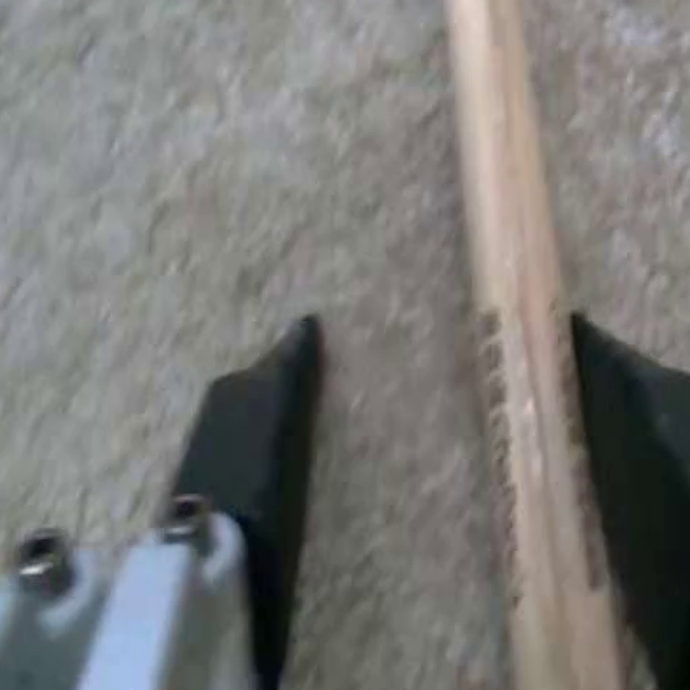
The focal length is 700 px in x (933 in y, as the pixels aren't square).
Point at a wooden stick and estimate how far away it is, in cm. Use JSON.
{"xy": [565, 649], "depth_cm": 10.1}
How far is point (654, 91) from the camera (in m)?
0.137
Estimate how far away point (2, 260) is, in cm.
13.5
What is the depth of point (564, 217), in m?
0.133
